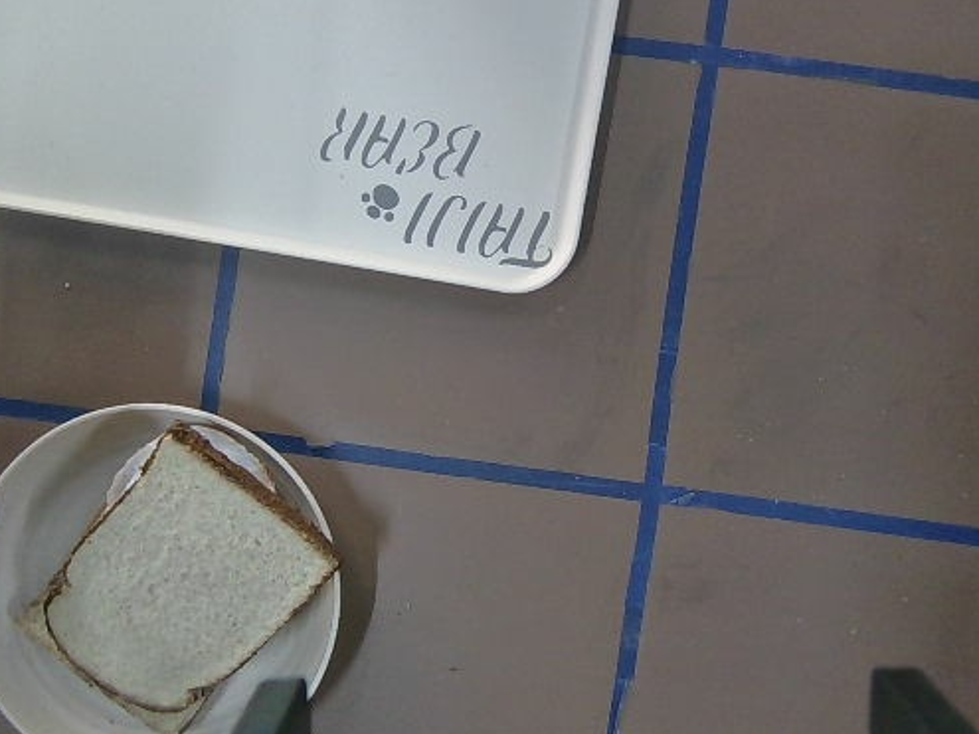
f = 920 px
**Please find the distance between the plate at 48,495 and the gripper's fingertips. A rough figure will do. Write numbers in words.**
Forty-three centimetres.

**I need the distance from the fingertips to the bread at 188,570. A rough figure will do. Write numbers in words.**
Thirty-five centimetres.

